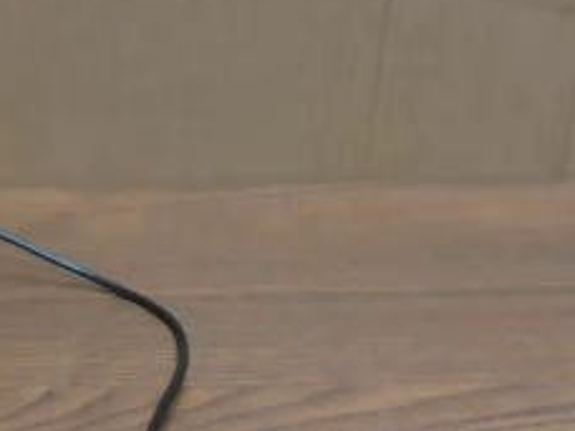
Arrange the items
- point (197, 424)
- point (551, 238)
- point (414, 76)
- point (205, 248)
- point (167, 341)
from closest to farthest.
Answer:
point (197, 424) < point (167, 341) < point (205, 248) < point (551, 238) < point (414, 76)

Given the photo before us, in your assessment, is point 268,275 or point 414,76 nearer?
point 268,275

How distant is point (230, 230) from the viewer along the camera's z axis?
554 mm

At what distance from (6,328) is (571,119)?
0.441 meters

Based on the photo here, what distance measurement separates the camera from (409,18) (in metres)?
0.603

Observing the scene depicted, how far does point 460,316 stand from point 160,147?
257mm

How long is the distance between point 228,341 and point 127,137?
229 mm

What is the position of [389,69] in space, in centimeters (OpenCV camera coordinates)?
(6.9, -10.2, 61.6)

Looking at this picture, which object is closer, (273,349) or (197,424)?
(197,424)

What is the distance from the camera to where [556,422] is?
392 millimetres

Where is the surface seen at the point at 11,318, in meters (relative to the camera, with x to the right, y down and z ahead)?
(-0.154, 0.057, 0.438)

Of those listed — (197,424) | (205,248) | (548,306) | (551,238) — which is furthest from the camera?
(551,238)

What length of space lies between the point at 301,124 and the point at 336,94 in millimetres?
33

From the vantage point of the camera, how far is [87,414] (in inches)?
14.46

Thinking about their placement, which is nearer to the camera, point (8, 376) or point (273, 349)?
point (8, 376)

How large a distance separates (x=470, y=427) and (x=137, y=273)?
0.213 m

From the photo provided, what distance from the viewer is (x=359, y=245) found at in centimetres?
54.5

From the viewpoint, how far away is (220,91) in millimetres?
602

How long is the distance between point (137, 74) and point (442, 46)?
21.5cm

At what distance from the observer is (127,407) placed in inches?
14.79

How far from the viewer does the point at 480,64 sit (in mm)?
625

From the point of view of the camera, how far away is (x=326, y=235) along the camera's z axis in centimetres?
55.4

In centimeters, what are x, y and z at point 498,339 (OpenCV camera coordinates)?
(10.9, 6.6, 45.4)
